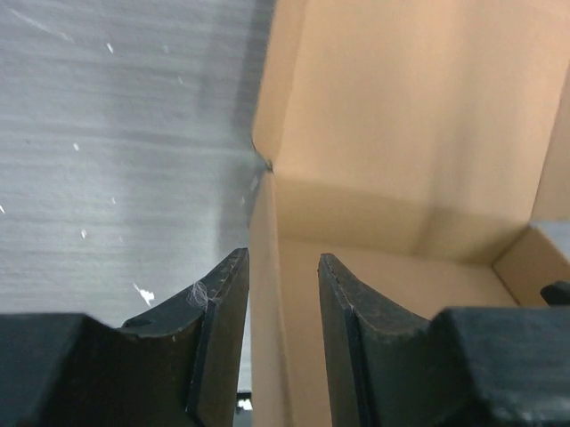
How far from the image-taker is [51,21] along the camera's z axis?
225 millimetres

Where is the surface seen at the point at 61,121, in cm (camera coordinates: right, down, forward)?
(-15.6, -6.6, 24.1)

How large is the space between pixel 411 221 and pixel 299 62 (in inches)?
6.43

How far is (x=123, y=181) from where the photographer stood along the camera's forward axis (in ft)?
0.854

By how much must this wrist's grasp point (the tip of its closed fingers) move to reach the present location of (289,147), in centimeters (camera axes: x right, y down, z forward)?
(0.6, -6.9, 11.6)

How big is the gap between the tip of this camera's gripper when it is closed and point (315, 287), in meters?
0.126

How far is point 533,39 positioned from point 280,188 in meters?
0.253

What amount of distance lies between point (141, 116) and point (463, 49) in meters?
0.263

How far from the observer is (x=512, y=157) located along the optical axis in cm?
31.4

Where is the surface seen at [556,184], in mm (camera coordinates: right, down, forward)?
(261, -30, 332)

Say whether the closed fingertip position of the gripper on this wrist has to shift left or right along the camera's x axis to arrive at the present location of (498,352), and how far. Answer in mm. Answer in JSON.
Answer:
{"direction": "right", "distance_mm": 22}

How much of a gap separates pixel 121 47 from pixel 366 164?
0.198 m

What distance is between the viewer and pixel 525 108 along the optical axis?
0.309m

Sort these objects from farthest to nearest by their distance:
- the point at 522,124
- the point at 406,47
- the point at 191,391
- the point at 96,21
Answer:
the point at 522,124 → the point at 406,47 → the point at 96,21 → the point at 191,391

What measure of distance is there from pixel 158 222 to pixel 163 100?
3.63 inches

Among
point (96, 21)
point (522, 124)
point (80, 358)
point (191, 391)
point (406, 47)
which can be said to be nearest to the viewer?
point (80, 358)

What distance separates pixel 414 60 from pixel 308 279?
194 millimetres

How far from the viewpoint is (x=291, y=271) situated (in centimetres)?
27.0

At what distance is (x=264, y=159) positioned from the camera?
275 millimetres

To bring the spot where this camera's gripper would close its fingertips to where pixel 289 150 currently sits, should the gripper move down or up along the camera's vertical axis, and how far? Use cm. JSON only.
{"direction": "up", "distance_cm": 6.6}

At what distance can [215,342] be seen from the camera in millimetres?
82

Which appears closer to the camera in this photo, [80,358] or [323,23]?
[80,358]

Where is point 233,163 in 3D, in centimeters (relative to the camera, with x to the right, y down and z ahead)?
(-4.1, -4.1, 27.4)

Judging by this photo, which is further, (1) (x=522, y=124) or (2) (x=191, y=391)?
(1) (x=522, y=124)

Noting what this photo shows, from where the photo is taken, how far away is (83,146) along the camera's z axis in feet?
0.815

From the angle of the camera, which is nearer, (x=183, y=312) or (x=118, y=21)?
(x=183, y=312)

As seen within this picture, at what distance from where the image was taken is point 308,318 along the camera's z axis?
0.246m
